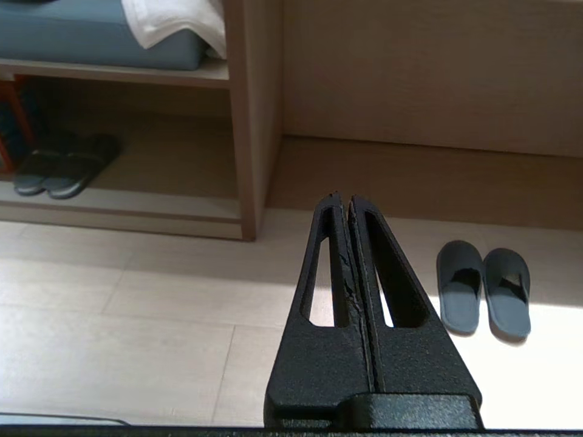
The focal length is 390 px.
Prompt: How long would a straight line from the spot at (529, 325) to the slippers at (505, 304) be?
Response: 6.3 centimetres.

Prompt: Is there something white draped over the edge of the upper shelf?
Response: Yes, a white cloth hangs over the edge there.

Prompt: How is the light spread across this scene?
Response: Bright light falls on the floor in the foreground, while the shelf and the area by the back panel are in shadow.

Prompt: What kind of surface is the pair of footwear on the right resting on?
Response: A pale tiled or plank-style floor.

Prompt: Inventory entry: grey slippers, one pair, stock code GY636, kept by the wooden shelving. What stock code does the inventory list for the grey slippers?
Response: The inventory lists the stock code as GY636.

